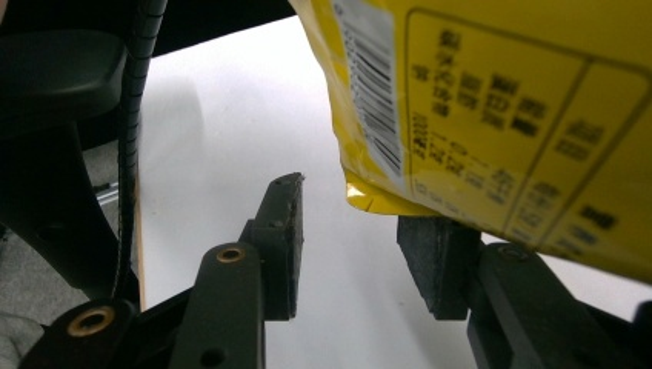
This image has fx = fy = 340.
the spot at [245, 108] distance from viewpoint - 0.26 meters.
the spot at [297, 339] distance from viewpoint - 0.15 meters.
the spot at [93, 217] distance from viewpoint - 0.30 meters.
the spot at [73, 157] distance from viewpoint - 0.26 meters.
